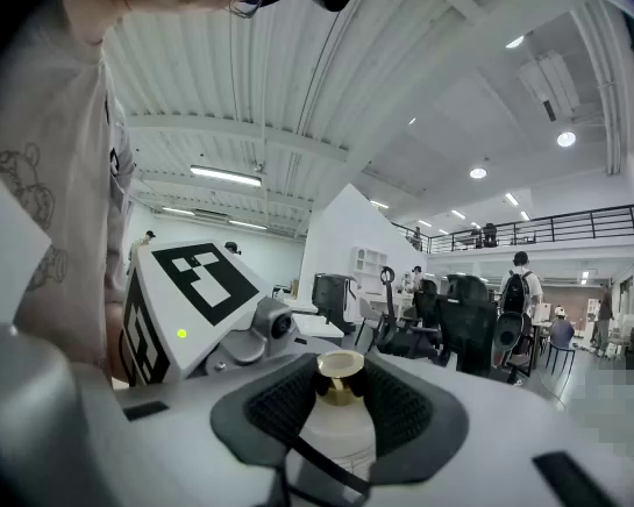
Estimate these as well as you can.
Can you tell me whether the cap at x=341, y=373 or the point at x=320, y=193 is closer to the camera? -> the cap at x=341, y=373
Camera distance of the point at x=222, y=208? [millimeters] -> about 4894 mm
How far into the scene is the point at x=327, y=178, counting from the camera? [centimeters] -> about 267.7 cm
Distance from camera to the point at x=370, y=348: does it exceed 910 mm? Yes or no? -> yes
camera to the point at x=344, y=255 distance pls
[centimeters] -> about 388.3 cm
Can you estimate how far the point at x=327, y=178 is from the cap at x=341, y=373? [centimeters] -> about 287.6 cm
